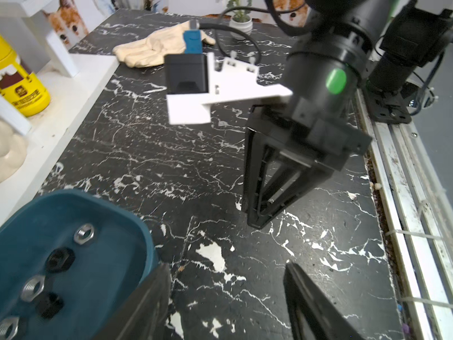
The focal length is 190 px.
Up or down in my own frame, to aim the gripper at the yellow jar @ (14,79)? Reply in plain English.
Move up.
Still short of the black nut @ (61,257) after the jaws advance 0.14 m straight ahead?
No
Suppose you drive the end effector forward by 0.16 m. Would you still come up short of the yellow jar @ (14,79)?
Yes
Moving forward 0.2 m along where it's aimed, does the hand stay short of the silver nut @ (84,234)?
No
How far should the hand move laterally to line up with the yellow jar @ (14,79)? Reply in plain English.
I'd say 0.340 m to the left.
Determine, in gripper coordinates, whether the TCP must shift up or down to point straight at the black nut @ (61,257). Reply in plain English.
To aim directly at the black nut @ (61,257), the end effector must shift, in its own frame, down.
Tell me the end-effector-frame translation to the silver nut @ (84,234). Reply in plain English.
The gripper should go 0.190 m to the left, 0.102 m down and 0.123 m forward.
